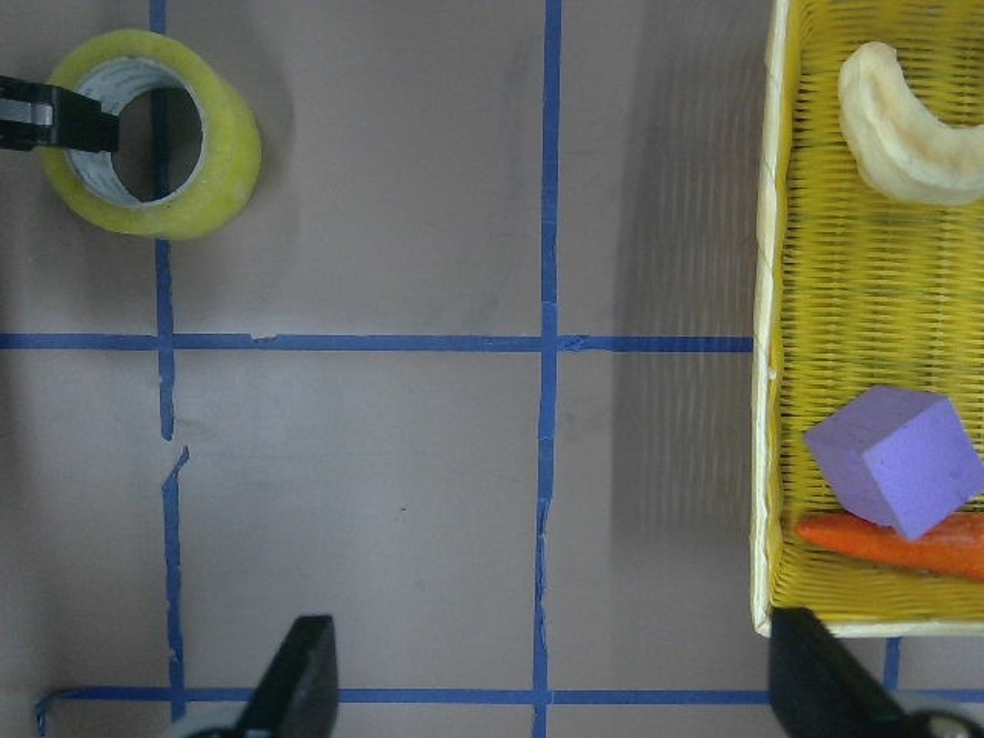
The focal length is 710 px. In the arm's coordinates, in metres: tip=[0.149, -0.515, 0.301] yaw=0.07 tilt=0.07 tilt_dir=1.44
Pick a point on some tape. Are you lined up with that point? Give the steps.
Tape: pixel (120, 65)
Going straight down, the gripper lands at: (511, 443)
Error right in the picture: about -0.214 m
Error up in the picture: about 0.226 m
Picture right, in the arm's axes = (cos(yaw), sin(yaw)) = (cos(0.07), sin(0.07)) = (0.998, 0.070)
Picture up, in the arm's axes = (-sin(yaw), cos(yaw)) = (-0.070, 0.998)
Move = error right * picture right + error up * picture up = -0.214 * (0.998, 0.070) + 0.226 * (-0.070, 0.998) = (-0.229, 0.211) m
Target = tip + move = (0.149, -0.515) + (-0.229, 0.211) = (-0.080, -0.304) m
Distance to move = sqrt((-0.229)^2 + 0.211^2) = 0.311 m
Lined up (within 0.02 m)? 0.311 >= 0.02, so no
